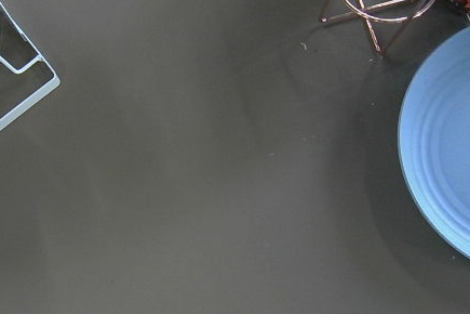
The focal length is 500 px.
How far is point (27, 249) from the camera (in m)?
0.449
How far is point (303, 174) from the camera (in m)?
0.443
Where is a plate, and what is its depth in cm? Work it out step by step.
Position in the image: (456, 127)
Edge pixels: (457, 33), (457, 249)
Size in the image = 249 - 33 = 216 px
Actual size ~ 18.3 cm
Depth = focal length * actual size / size in the image = 500 * 18.3 / 216 = 42.4 cm
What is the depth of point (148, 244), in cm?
44.3
